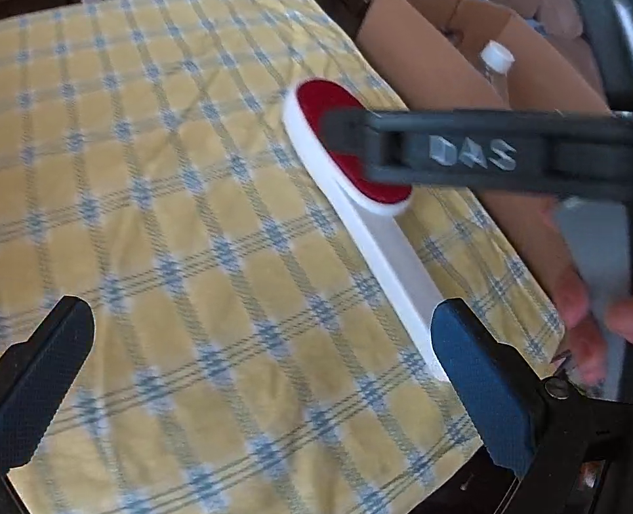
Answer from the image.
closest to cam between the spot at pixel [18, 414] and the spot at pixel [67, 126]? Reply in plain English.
Of the spot at pixel [18, 414] and the spot at pixel [67, 126], the camera is closer to the spot at pixel [18, 414].
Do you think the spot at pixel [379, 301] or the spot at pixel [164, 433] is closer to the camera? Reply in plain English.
Between the spot at pixel [379, 301] and the spot at pixel [164, 433], the lens is nearest to the spot at pixel [164, 433].
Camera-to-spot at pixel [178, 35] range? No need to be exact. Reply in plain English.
The z-distance from the camera to the spot at pixel [178, 35] is 256 mm.
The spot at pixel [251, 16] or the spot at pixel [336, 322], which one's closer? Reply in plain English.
Comparing the spot at pixel [336, 322] and the spot at pixel [251, 16], the smaller distance from the camera belongs to the spot at pixel [336, 322].
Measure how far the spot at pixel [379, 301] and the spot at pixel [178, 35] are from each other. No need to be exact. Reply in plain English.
Between the spot at pixel [379, 301] and the spot at pixel [178, 35], the distance is 235 mm.
